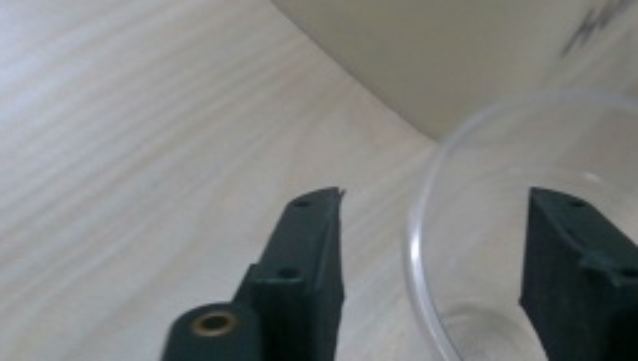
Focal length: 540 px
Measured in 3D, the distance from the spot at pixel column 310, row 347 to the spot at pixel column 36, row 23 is 219 millimetres.
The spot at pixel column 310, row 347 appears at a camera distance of 75 millimetres.
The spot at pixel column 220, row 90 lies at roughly 223 millimetres from the camera.
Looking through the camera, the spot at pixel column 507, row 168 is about 204 millimetres away.
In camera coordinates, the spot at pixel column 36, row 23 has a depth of 240 millimetres.
